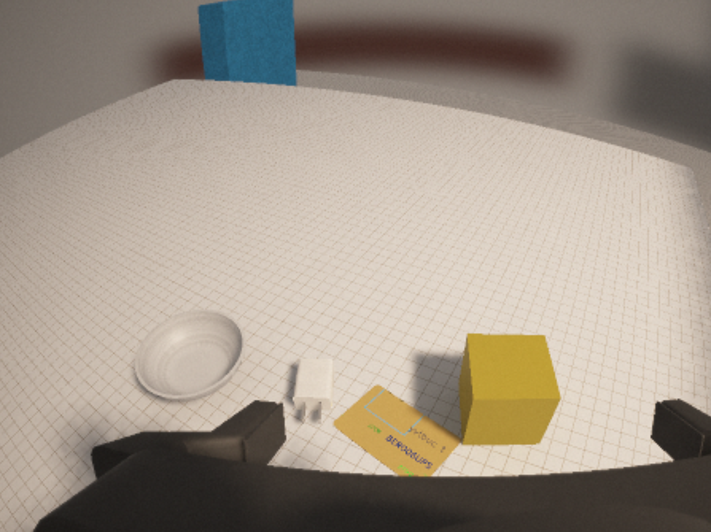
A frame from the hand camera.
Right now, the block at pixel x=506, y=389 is 19.0cm from the gripper tips.
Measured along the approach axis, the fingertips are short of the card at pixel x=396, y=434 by 20.9cm.
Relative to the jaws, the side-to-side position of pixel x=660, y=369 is 20.7cm right.
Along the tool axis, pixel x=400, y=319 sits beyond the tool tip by 31.5cm.
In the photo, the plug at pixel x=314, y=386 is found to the left of the gripper.
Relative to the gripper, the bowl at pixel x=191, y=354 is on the left.
